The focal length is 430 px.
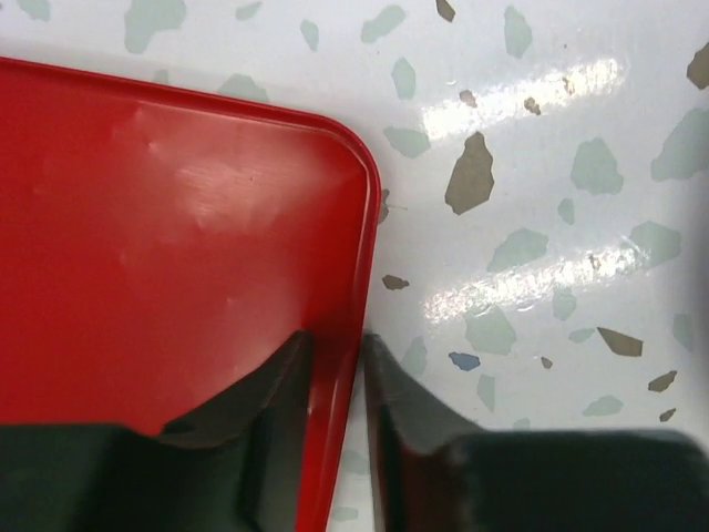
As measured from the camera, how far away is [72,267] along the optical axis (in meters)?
0.146

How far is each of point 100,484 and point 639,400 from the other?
174 millimetres

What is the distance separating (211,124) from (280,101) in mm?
23

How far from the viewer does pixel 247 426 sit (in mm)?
70

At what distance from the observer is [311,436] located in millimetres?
71

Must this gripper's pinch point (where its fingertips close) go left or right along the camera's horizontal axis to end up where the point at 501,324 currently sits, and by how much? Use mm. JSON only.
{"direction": "right", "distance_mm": 56}

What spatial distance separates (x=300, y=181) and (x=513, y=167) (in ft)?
0.220

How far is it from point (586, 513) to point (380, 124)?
121 millimetres

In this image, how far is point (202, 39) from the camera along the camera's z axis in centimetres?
12.9

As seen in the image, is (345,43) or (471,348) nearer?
(345,43)

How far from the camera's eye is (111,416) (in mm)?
160

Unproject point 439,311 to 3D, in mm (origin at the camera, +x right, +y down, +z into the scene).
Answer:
(27, 15, 148)

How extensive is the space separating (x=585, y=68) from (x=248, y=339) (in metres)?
0.138

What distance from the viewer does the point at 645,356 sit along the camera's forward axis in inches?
5.87

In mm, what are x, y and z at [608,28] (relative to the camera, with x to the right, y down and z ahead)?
(72, -70, 124)

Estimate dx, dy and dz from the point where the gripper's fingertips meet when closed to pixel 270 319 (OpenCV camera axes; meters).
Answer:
(-0.023, -0.007, 0.002)

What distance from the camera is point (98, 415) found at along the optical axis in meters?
0.160

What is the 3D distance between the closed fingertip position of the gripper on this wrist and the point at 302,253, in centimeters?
3.2

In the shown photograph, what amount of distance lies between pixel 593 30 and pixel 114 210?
0.158 metres

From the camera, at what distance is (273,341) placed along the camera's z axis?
0.153 m

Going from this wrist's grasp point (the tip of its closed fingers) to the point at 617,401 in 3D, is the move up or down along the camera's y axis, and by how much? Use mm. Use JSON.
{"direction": "down", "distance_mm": 23}

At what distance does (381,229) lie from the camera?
0.142 meters

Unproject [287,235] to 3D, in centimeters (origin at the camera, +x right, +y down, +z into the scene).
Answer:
(-2.4, -1.1, 14.2)
